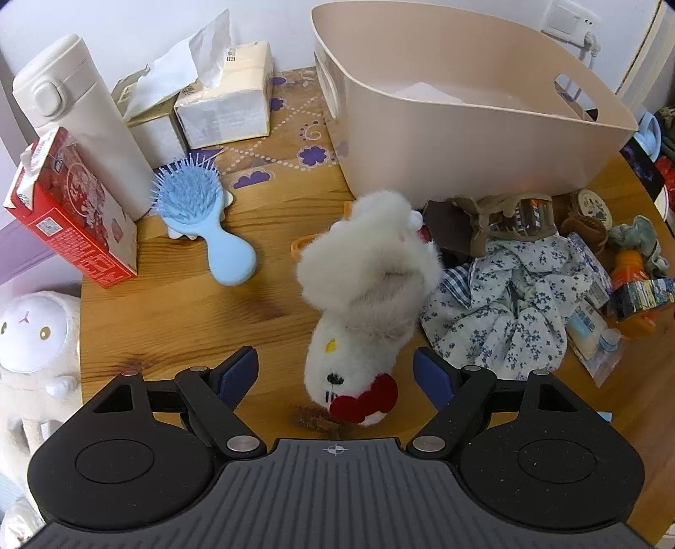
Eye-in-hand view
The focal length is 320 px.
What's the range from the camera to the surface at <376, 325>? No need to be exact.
Roughly 15 cm.
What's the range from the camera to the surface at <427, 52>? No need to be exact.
Roughly 27 cm.
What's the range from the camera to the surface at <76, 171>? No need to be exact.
Roughly 15 cm.
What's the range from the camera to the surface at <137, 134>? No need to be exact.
Roughly 23 cm.
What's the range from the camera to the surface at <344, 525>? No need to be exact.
Roughly 4 cm.
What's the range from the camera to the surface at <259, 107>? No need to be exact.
Roughly 25 cm.
